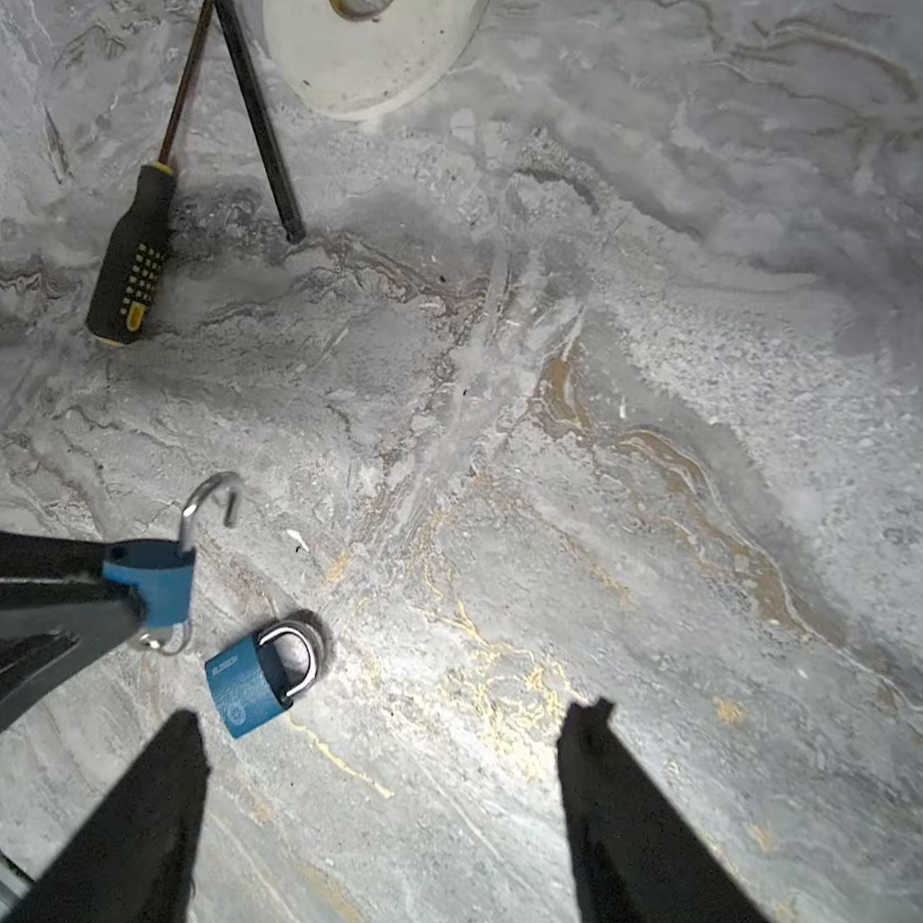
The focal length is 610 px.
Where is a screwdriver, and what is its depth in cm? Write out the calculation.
Pixel: (136, 253)
Edge pixels: (109, 342), (213, 4)
Size in the image = sqrt((213 - 109)^2 + (342 - 4)^2) = 354 px
True size ≈ 18.5 cm
Depth = focal length * true size / size in the image = 610 * 18.5 / 354 = 31.9 cm
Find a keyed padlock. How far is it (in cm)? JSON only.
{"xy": [149, 565], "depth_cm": 17.1}
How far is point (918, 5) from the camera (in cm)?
20.3
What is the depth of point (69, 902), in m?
0.061
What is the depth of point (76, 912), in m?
0.060
